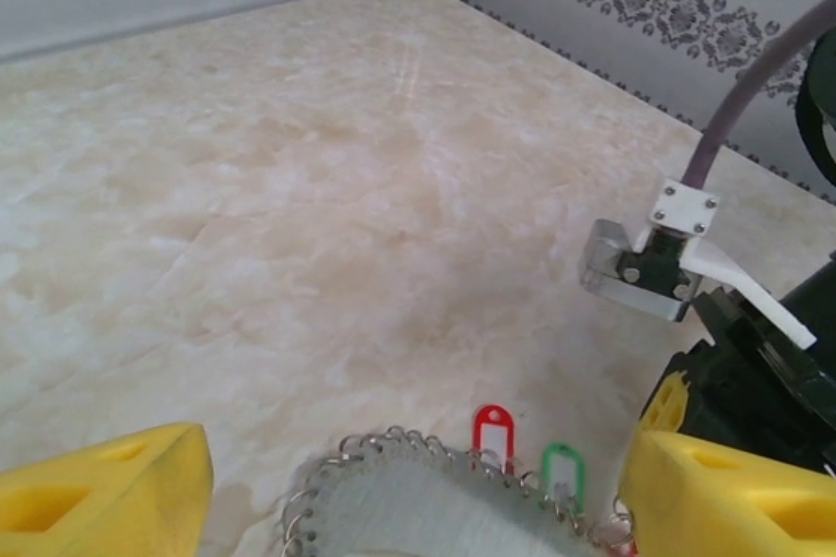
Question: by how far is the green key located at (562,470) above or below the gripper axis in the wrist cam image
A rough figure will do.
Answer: Just 18 cm down.

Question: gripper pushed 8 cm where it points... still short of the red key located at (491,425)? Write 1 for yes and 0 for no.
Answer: 1

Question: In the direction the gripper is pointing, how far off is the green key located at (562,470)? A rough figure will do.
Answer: Still 16 cm.

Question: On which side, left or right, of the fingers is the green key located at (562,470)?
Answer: My answer: right.

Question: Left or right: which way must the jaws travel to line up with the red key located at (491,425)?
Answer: Right, as far as I can tell.

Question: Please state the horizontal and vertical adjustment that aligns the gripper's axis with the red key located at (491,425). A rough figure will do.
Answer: The gripper should go 4 cm right and 17 cm down.

